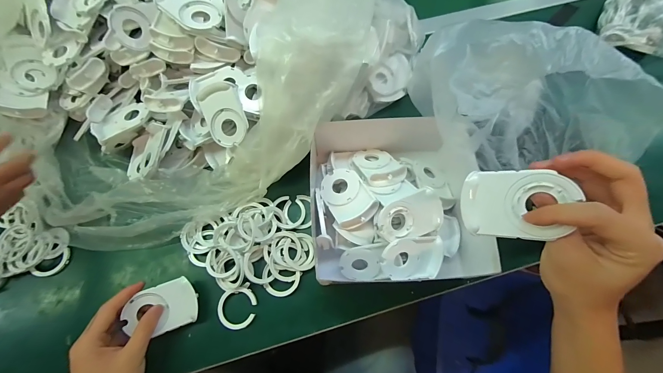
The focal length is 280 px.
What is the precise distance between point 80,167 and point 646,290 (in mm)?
1887

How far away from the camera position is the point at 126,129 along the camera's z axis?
1.344 ft

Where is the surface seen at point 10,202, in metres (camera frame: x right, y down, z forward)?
(-0.378, 0.018, 0.332)

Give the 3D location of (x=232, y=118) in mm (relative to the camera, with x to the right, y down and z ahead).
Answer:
(-136, -94, 388)

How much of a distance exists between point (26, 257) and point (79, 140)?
0.181 metres

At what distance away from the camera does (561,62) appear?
0.931ft

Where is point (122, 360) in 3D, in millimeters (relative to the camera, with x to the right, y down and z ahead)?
(-225, 188, 303)

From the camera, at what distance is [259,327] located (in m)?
0.366

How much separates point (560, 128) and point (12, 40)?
80.3cm

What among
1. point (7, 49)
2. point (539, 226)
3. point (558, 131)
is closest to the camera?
point (539, 226)

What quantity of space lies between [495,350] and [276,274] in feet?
1.514

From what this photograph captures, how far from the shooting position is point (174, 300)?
35.7cm

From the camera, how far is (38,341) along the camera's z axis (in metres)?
0.376

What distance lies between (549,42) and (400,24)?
0.250 meters

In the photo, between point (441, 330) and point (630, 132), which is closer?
point (630, 132)

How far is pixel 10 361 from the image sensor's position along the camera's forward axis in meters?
0.367

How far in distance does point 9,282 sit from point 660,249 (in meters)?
0.687

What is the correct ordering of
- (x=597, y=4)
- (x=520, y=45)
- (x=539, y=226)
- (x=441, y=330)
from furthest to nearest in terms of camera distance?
(x=441, y=330), (x=597, y=4), (x=520, y=45), (x=539, y=226)

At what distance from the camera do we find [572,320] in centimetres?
24.0

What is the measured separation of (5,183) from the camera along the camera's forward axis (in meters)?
0.324

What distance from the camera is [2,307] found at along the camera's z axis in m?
0.380

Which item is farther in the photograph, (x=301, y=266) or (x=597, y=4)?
(x=597, y=4)
